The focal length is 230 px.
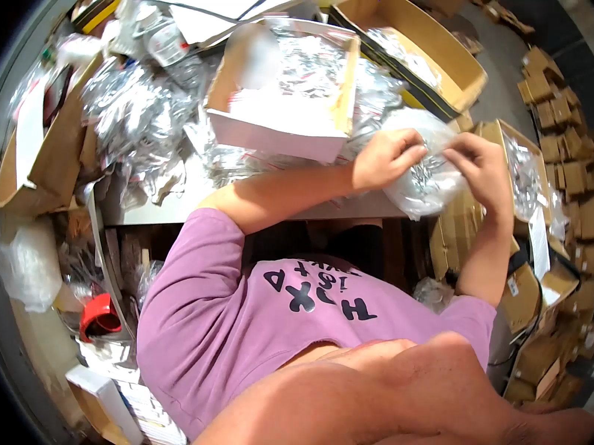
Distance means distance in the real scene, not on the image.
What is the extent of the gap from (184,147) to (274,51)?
23.8cm

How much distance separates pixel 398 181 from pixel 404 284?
56.7 cm

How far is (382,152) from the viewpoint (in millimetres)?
261

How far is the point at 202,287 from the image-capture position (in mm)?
212

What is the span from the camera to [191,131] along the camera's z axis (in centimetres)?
35.6

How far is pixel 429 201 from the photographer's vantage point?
1.031 feet

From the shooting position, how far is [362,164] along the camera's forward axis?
0.921 feet

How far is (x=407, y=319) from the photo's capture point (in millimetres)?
248

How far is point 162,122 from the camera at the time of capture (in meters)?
0.335

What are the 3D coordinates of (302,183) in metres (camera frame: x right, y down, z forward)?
(0.007, -0.053, 0.311)

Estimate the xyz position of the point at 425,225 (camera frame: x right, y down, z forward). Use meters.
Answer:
(0.386, 0.010, 0.611)

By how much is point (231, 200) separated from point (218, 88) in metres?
0.148

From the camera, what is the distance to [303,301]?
27.1 cm

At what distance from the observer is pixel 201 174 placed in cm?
39.3

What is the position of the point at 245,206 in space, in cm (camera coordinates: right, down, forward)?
(-6.9, -2.1, 30.1)

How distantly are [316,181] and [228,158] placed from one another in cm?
15.8
